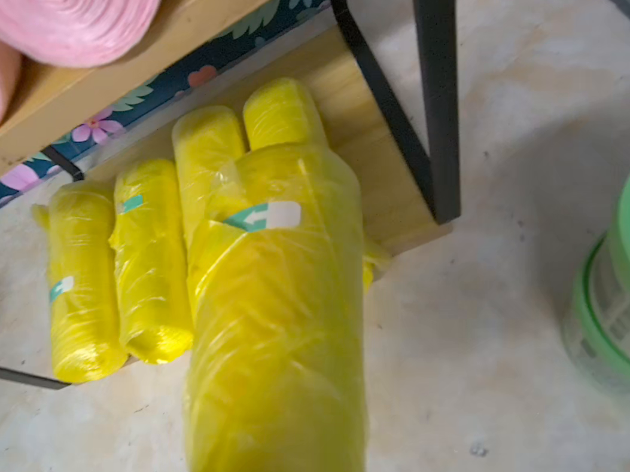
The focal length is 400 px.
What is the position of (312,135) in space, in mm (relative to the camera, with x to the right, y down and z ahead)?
(-3, -54, 244)

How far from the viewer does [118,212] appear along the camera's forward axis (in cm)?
27.5

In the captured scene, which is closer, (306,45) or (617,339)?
(617,339)

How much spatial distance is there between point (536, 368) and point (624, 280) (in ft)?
0.283

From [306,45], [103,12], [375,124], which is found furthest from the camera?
[306,45]

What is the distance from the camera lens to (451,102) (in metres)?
0.157

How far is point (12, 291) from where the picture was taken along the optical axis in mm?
364

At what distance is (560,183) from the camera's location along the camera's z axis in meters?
0.236

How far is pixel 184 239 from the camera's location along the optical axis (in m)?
0.258

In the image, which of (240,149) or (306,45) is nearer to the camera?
(240,149)

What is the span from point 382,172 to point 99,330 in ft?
0.671

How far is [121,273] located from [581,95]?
0.951 feet

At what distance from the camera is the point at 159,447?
244mm

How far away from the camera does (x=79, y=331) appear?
0.238 meters

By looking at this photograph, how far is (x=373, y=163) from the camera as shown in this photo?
271 mm

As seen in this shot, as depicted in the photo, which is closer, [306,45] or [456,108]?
[456,108]

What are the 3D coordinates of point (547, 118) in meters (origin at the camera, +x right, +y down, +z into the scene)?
(0.131, -0.062, 0.256)

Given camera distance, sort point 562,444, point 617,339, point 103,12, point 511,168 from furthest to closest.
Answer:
1. point 511,168
2. point 562,444
3. point 617,339
4. point 103,12

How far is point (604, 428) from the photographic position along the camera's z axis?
18.5 cm

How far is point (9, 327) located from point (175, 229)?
230 mm

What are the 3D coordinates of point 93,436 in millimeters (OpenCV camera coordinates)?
(-160, 135, 263)

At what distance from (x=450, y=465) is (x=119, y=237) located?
23.2 centimetres

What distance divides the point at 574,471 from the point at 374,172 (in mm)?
174
